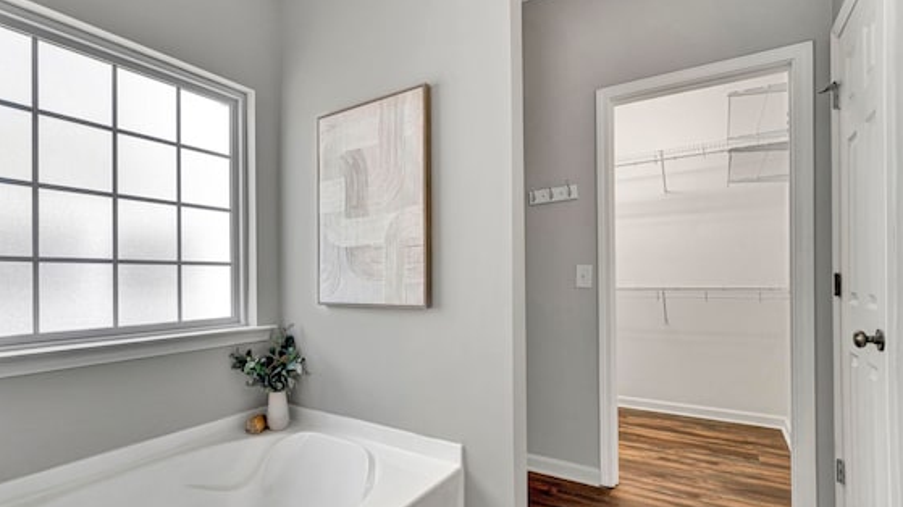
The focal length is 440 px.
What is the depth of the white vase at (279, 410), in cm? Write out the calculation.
Endpoints: (276, 391), (279, 431)
True size: about 19.5 cm
Apparent size = sqrt((279 - 276)^2 + (431 - 391)^2) = 40 px
Distance from the camera = focal length * true size / apparent size = 440 * 19.5 / 40 = 214.5 cm
